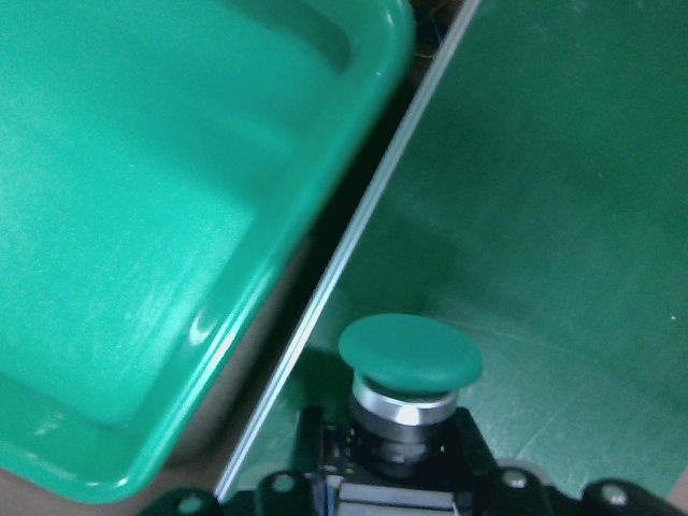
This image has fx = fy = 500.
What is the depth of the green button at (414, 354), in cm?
13.9
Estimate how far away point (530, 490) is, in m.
0.108
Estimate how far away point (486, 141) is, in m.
0.156
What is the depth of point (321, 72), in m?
0.209
